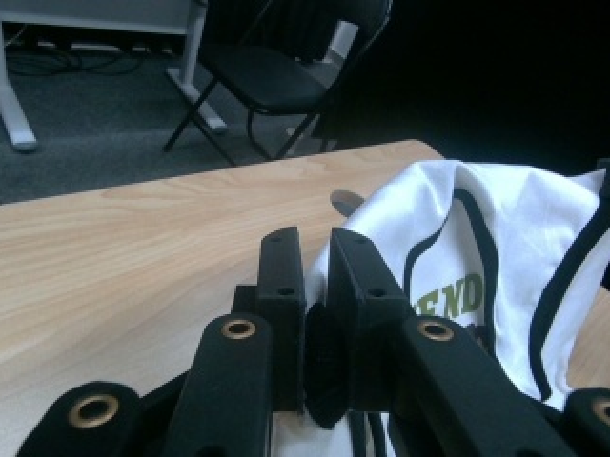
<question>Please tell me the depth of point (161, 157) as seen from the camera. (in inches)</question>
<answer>59.0</answer>
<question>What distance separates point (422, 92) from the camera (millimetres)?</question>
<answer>1077</answer>
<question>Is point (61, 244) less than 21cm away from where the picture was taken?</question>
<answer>Nope.</answer>
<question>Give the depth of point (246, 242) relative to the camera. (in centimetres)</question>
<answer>34.8</answer>
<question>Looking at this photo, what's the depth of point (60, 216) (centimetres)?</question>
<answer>29.3</answer>
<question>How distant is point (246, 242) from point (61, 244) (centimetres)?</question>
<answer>14.0</answer>
